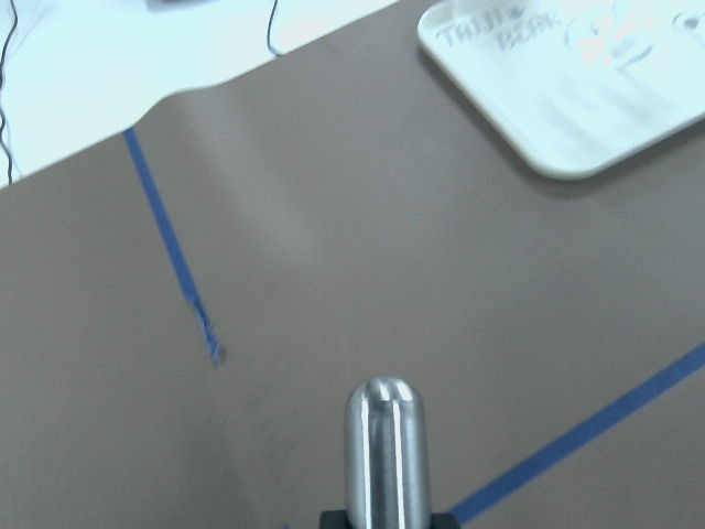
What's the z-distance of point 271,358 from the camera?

Approx. 0.315 m

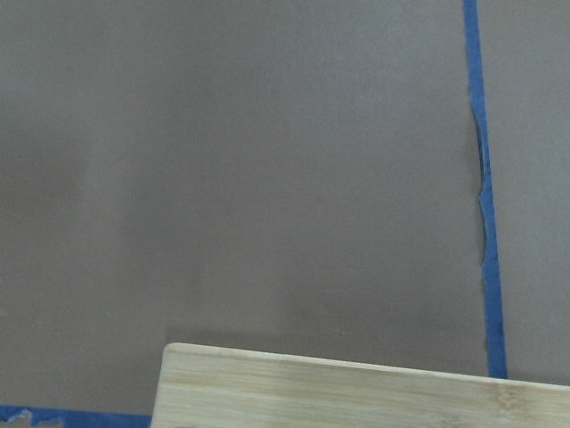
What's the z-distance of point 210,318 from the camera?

Approx. 0.249 m

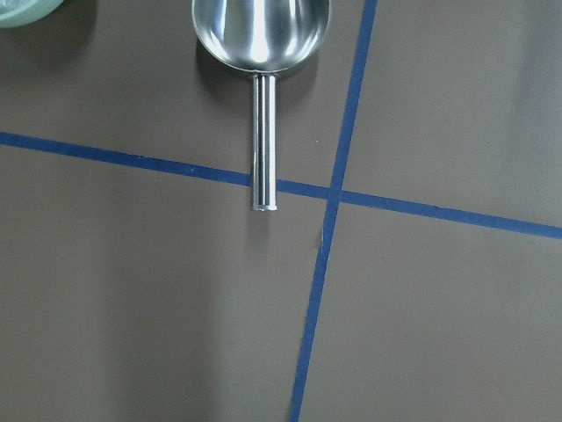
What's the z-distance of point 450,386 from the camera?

Approx. 0.353 m

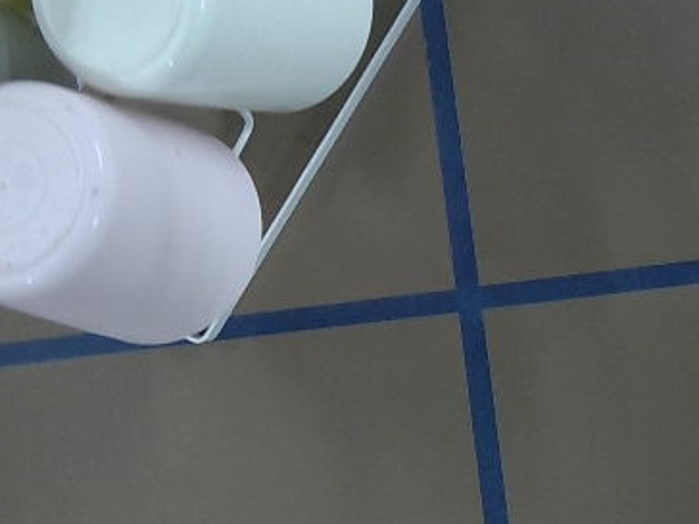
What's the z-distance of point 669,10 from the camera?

Approx. 0.366 m

